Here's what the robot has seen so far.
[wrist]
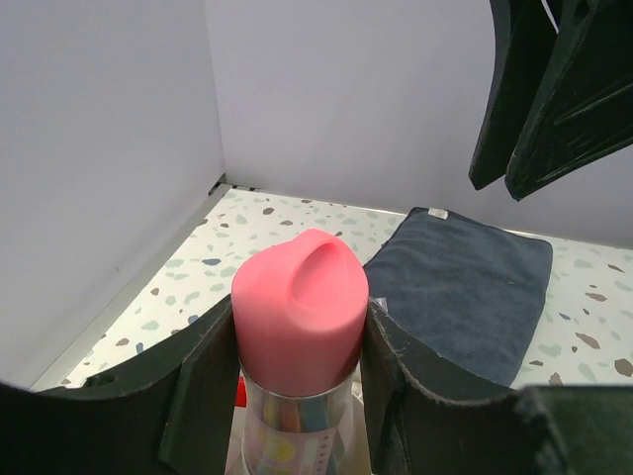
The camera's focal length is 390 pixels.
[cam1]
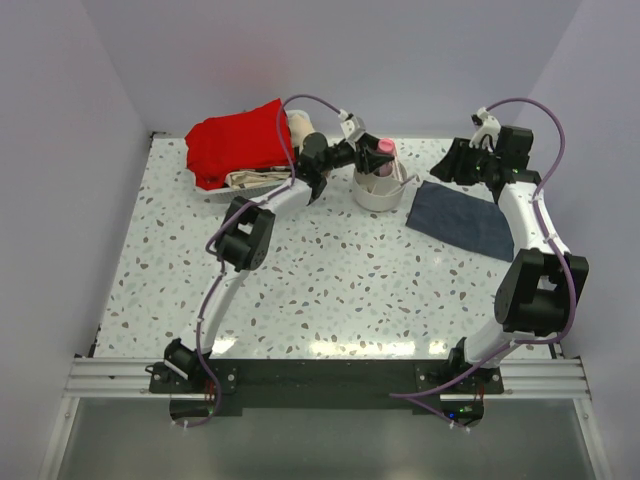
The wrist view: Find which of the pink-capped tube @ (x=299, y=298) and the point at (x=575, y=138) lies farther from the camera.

the point at (x=575, y=138)

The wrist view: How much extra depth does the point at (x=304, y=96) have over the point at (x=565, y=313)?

14.3 cm

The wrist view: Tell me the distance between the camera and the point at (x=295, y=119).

56.6 cm

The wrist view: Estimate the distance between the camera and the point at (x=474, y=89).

48.7 cm

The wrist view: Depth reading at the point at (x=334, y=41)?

49.4 cm

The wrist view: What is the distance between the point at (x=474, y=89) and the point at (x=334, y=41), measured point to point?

18.9 cm

